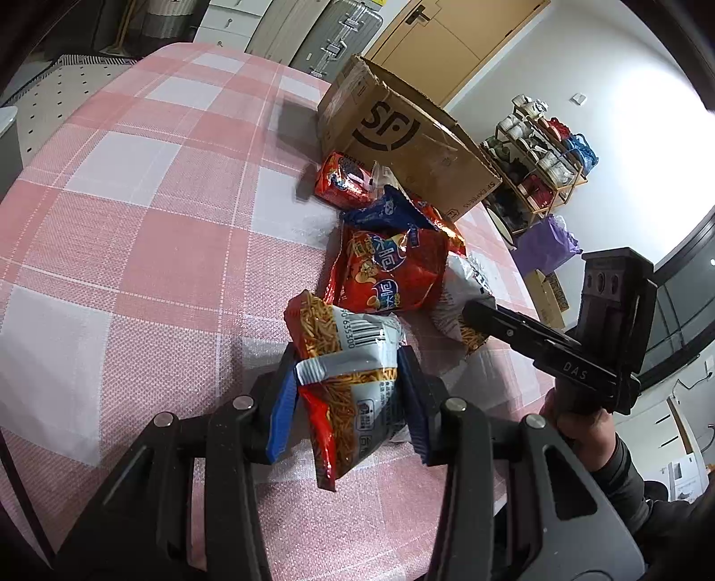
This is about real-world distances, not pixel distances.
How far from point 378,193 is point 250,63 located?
0.416 m

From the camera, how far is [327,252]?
23.1cm

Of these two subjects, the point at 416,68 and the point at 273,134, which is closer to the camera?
the point at 273,134

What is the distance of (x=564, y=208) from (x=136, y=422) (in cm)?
231.7

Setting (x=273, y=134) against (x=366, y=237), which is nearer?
(x=366, y=237)

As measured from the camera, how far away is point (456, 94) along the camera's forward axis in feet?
7.815

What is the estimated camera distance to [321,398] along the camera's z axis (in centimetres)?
9.8

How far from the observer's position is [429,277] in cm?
19.7

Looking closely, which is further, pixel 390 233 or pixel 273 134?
pixel 273 134

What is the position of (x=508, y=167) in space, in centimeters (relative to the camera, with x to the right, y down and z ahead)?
(116.1, -82.0, 165.3)

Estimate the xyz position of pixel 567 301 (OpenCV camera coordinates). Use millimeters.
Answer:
(1518, 146, 1475)

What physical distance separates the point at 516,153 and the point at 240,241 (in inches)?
87.12

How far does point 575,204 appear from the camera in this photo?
1456 millimetres

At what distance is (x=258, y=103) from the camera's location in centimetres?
30.6

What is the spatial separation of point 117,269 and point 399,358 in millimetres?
169

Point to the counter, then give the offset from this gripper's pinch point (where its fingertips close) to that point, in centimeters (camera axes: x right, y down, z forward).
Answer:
[133,223], offset (-14.8, -7.4, 1.4)

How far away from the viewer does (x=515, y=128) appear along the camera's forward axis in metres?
1.511

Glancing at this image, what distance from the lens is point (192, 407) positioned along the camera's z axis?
11.8 cm
